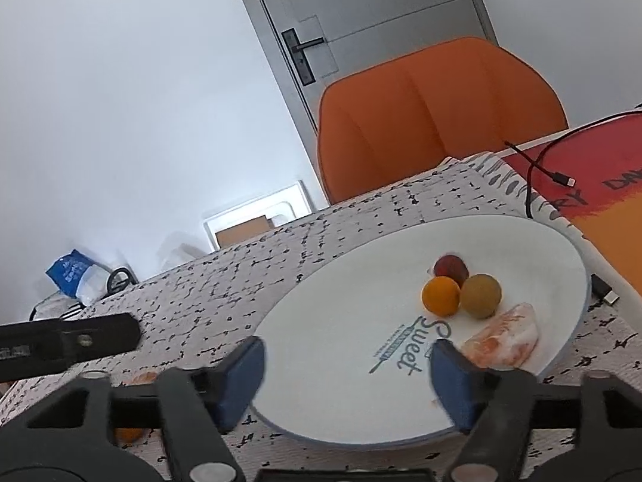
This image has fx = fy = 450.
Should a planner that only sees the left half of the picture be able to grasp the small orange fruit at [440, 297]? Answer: no
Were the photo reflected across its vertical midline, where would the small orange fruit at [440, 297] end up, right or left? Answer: left
